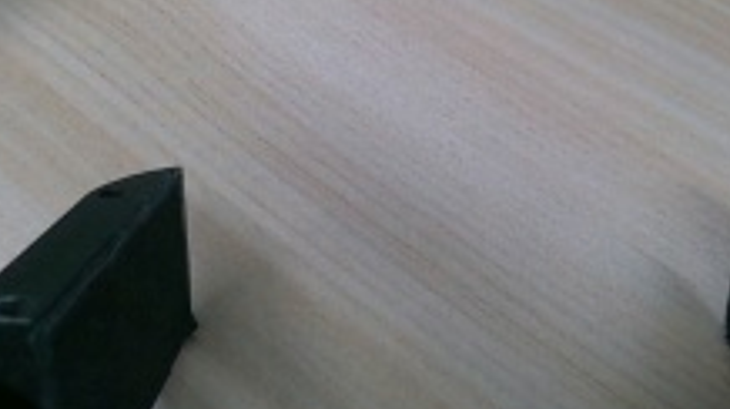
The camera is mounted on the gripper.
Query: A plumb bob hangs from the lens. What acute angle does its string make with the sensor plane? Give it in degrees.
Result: 65 degrees
